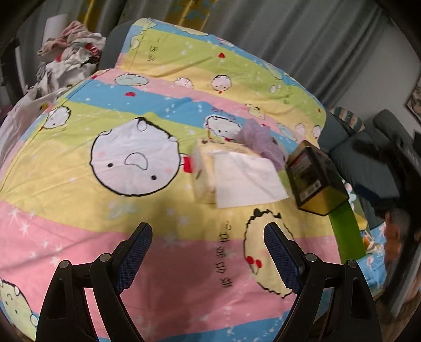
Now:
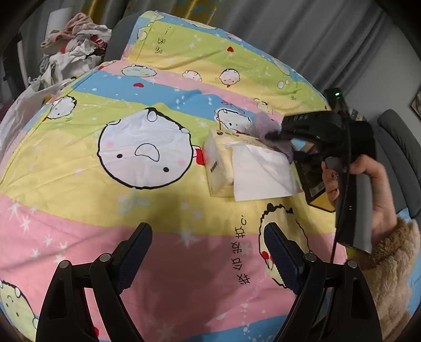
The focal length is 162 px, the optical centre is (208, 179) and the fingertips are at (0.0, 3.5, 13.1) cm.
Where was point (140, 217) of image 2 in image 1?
[128, 223]
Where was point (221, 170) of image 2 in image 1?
[204, 178]
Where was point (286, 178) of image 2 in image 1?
[272, 184]
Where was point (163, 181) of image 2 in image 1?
[151, 189]
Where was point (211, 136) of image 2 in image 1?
[196, 145]
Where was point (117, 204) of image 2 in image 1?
[107, 210]
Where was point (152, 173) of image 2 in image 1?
[140, 181]
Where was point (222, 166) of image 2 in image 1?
[205, 174]
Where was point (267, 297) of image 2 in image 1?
[251, 301]
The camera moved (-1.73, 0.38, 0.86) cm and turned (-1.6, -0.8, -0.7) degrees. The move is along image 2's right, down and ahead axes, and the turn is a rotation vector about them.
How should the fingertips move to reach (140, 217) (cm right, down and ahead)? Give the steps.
In image 1: (128, 223)
Lens distortion: too large to triangulate
Depth by eye ≈ 16.0 cm
Right of the camera ≈ -7.3 cm
Down from the camera ≈ 4.1 cm
From the fingertips = (right, down, depth) - fingertips = (-7.3, 4.1, 16.0) - (0.0, 3.5, 13.1) = (-7.3, 0.6, 2.9) cm
Would closing now pinch that exact spot? no
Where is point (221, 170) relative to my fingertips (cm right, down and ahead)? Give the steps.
In image 1: (204, 178)
Lens distortion: small
Without the rotation = (204, 178) rotated by (1.6, 0.8, 0.7) degrees = (206, 173)
Shift in x = 206 - 221 = -15 px
Pixels from centre = 206 - 208 = -2 px
Depth = (focal length * move right - pixels from centre * move ahead) / shift = (162 * (-1.73) - (-2) * 0.86) / (-15) = (-280.26 - (-1.72)) / (-15) = -278.54 / (-15) = 18.6 cm
Right of the camera = (x - centre x) * depth / focal length = (221 - 208) * 18.6 / 162 = 1.5 cm
Down from the camera = (y - centre y) * depth / focal length = (170 - 179) * 18.6 / 162 = -1.0 cm
From the fingertips = (right, down, depth) - fingertips = (1.5, -1.0, 18.6) - (0.0, 3.5, 13.1) = (1.5, -4.5, 5.5) cm
Would closing now pinch that exact spot? no
